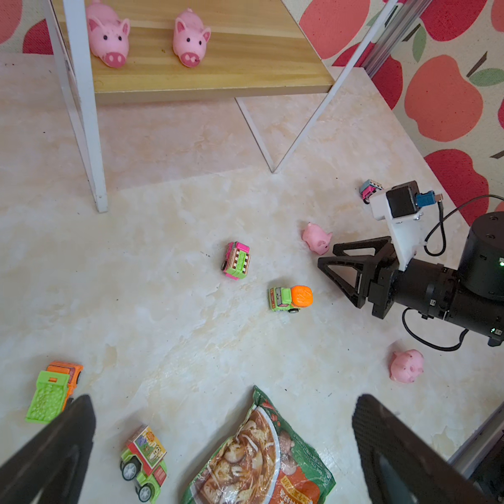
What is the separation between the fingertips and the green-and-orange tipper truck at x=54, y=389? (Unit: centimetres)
22.9 cm
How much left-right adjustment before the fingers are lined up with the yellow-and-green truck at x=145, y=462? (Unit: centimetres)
7.0 cm left
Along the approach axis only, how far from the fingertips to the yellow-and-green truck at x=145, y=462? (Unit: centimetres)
8.4 cm
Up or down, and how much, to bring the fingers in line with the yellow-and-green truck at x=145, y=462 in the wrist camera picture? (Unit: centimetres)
18.7 cm down
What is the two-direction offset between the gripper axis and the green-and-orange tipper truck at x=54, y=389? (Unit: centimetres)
15.1 cm left, 13.1 cm down
